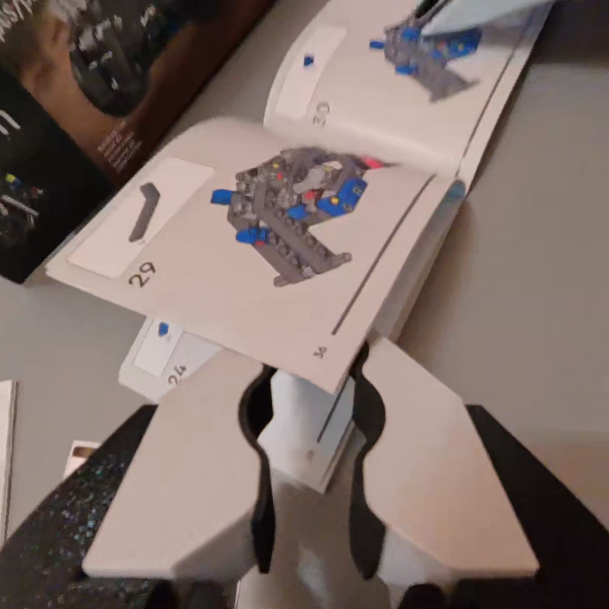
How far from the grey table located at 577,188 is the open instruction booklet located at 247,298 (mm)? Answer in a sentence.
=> From the open instruction booklet located at 247,298 to the grey table located at 577,188 it is 148 mm.
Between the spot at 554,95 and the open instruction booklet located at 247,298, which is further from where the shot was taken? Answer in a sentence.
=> Depth comparison of the open instruction booklet located at 247,298 and the spot at 554,95: the farther is the spot at 554,95.
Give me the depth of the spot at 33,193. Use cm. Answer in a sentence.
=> Looking through the camera, the spot at 33,193 is about 19.9 cm away.
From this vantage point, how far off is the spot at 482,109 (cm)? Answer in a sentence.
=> Measured from the camera, the spot at 482,109 is 19.5 cm away.
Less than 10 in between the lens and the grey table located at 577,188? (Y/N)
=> Y
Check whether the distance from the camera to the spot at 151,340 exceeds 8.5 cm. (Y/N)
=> Y
